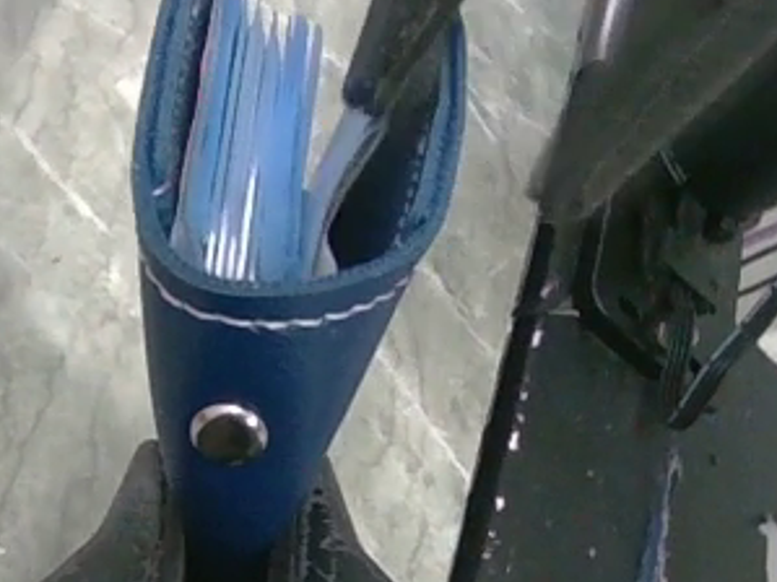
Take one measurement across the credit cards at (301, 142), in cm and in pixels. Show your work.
Real size ≈ 1.7 cm
Endpoints: (192, 122), (365, 155)
Size in the image = √((365 - 192)² + (155 - 122)²) = 176 px
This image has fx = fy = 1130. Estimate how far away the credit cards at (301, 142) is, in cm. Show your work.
Distance from the camera = focal length × real size / size in the image = 1130 × 1.7 / 176 = 10.9 cm
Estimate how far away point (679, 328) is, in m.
0.373
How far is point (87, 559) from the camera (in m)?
0.102
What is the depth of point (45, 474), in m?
0.229
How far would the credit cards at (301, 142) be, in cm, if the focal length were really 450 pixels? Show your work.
Distance from the camera = focal length × real size / size in the image = 450 × 1.7 / 176 = 4.3 cm
